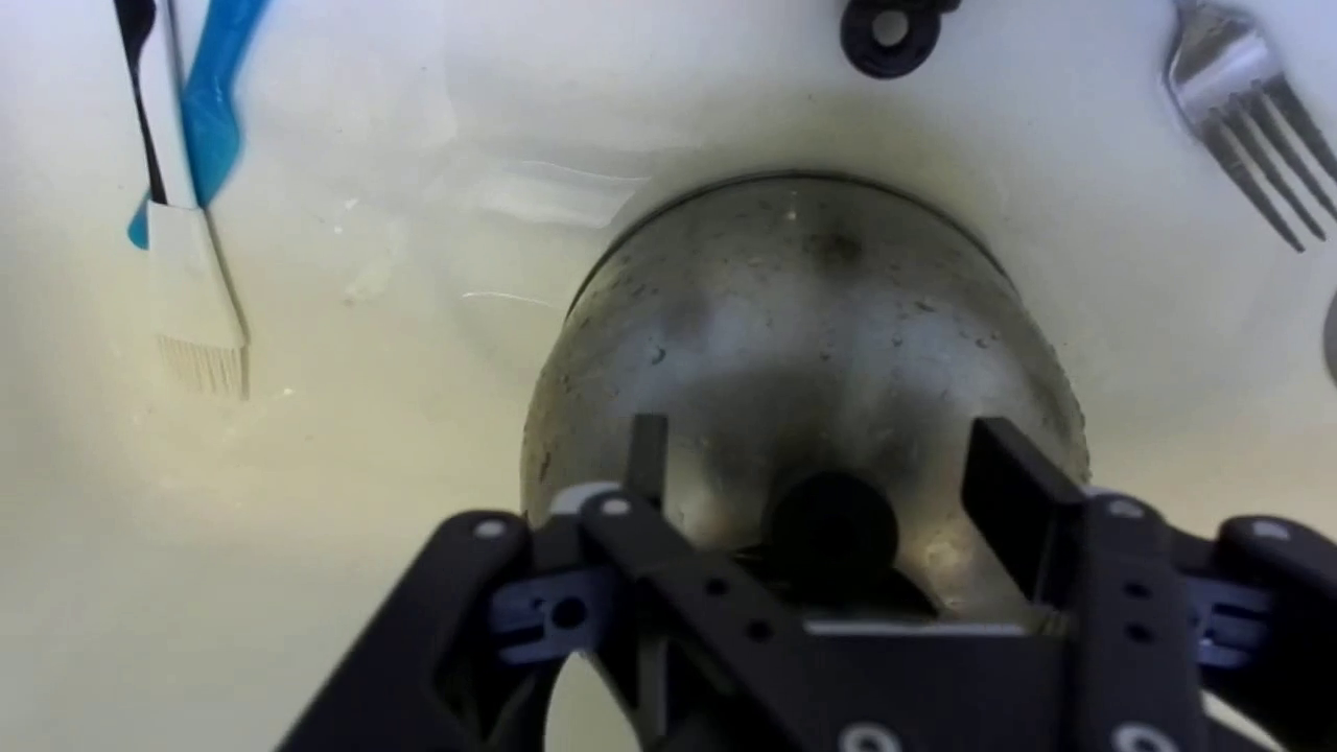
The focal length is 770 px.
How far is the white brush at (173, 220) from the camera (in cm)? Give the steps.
Physical span ~ 13.8 cm
Opposite edges: (138, 62), (213, 393)
Span in pixels = sqrt((213 - 138)**2 + (393 - 62)**2) = 339 px
Distance = focal length * physical span / span in pixels = 770 * 13.8 / 339 = 31.3 cm
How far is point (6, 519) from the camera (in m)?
0.324
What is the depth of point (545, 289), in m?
0.302
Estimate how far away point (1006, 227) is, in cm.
27.2
